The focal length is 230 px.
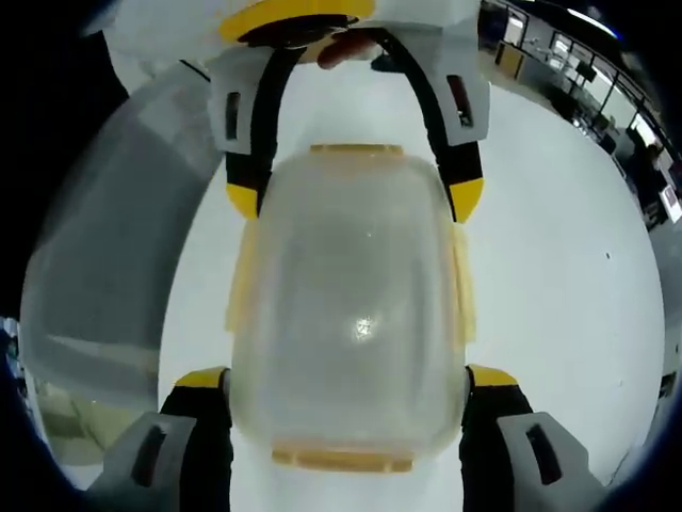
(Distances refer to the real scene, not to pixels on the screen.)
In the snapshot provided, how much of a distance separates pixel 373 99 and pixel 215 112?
298 mm

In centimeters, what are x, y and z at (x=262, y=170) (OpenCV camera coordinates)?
(-4.6, -5.2, 11.3)

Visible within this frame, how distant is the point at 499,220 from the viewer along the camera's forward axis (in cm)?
19.4

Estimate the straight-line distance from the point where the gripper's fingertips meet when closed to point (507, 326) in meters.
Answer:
0.133

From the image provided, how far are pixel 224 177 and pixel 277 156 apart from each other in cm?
7.2

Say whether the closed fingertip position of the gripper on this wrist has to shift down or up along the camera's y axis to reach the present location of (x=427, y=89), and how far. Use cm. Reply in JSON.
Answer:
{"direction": "up", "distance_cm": 12.3}

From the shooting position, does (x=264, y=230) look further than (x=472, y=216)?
No

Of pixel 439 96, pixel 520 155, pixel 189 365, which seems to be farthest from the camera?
pixel 520 155

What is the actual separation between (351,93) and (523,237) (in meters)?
0.332

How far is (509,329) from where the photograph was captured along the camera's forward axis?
0.152 metres

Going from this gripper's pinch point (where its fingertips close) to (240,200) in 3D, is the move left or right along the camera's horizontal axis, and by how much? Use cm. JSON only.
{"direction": "left", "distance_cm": 7.6}

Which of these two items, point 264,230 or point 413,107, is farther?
point 413,107

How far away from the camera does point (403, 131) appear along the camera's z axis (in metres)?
0.249

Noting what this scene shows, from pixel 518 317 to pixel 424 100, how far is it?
189mm

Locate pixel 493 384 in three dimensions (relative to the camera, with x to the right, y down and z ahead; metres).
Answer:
(0.064, 0.053, 0.071)

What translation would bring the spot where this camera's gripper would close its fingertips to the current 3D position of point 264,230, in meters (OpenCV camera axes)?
(-0.059, -0.074, 0.002)

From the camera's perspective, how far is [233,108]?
0.080 m

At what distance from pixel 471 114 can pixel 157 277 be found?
0.303 metres

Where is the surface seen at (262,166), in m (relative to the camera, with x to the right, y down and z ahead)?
(-0.046, -0.053, 0.112)

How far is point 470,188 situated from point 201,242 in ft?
0.781

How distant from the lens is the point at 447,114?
0.232 ft

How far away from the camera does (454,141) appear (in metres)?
0.080

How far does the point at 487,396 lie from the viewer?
65mm

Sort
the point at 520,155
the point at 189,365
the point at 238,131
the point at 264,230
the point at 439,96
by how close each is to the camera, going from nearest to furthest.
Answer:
the point at 439,96 < the point at 238,131 < the point at 264,230 < the point at 189,365 < the point at 520,155

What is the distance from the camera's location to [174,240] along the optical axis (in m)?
0.216

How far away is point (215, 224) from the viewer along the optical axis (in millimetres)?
209

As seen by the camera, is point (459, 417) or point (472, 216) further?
point (472, 216)
